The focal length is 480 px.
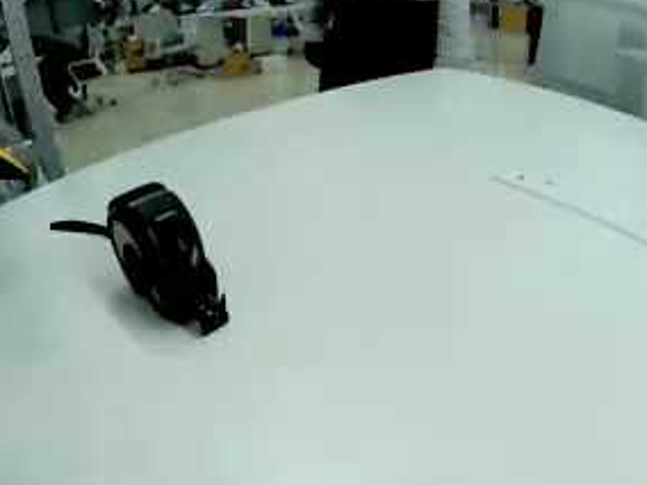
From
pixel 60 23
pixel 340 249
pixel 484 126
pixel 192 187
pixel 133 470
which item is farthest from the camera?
pixel 60 23

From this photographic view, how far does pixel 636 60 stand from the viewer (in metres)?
0.887

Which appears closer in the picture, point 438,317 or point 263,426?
point 263,426

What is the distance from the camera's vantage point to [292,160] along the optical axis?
1.826 ft

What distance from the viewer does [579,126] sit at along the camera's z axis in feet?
2.185

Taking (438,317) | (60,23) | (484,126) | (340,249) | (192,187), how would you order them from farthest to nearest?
1. (60,23)
2. (484,126)
3. (192,187)
4. (340,249)
5. (438,317)

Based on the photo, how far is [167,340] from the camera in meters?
0.304

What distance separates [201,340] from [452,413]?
164mm

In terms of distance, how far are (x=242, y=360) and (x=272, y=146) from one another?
372 millimetres

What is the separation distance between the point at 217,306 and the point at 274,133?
0.388 metres

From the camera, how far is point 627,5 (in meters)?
0.868

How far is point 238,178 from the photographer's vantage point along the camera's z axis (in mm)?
531

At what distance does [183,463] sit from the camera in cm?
22.2

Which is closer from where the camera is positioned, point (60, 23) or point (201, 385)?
point (201, 385)

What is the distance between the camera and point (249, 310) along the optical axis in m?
0.328

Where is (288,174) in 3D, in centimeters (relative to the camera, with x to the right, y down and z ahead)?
(-3.8, -7.5, 52.4)

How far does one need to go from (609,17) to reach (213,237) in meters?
1.072

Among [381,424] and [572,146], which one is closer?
[381,424]

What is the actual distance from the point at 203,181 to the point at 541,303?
1.254 ft

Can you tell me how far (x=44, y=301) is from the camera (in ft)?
1.188

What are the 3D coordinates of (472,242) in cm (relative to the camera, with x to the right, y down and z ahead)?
(12.6, -0.2, 39.3)

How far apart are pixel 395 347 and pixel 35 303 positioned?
30.1cm

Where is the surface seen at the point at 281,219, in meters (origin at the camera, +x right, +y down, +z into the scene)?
(-0.038, -0.021, 0.437)
